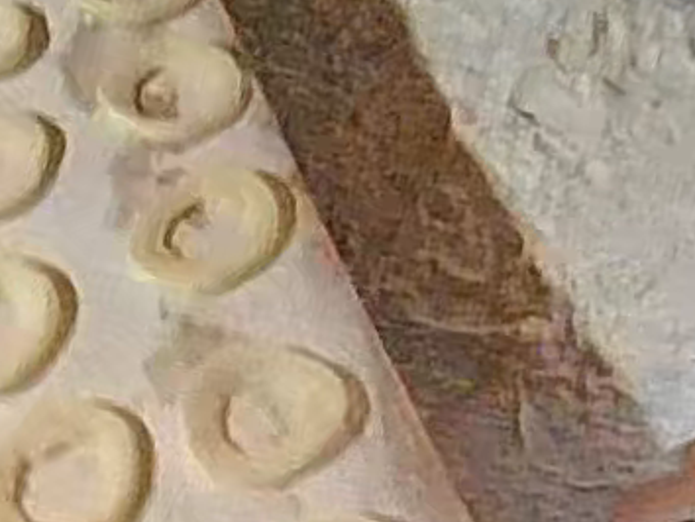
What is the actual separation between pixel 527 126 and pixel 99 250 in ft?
0.883

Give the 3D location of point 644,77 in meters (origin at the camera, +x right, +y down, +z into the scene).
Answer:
(0.176, -0.109, 0.704)

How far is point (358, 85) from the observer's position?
2.426 feet

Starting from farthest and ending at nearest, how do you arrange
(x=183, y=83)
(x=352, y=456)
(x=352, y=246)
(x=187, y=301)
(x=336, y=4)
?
(x=336, y=4), (x=352, y=246), (x=183, y=83), (x=187, y=301), (x=352, y=456)

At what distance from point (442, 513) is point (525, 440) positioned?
147 millimetres

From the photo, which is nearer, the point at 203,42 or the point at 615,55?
the point at 203,42

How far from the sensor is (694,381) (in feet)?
1.988

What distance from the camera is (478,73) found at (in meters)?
0.719

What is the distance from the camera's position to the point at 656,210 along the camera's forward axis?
0.660 m

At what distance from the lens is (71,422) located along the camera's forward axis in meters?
0.501

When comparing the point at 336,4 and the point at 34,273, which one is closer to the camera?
the point at 34,273

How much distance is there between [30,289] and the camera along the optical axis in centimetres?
54.1

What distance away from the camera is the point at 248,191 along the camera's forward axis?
22.05 inches

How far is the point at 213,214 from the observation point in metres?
0.554

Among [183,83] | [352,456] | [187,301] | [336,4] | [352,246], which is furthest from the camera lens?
[336,4]

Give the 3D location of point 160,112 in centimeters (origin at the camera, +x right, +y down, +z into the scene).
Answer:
(-8.9, -7.1, 59.0)

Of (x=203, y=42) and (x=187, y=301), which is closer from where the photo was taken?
(x=187, y=301)

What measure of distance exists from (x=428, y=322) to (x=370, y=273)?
0.140 ft

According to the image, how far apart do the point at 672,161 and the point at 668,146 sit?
11 millimetres

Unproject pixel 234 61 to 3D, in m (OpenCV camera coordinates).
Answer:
(-0.055, -0.098, 0.604)

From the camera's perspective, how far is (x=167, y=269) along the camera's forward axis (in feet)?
1.777

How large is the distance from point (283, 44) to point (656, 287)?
0.280m

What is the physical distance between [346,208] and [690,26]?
0.241m
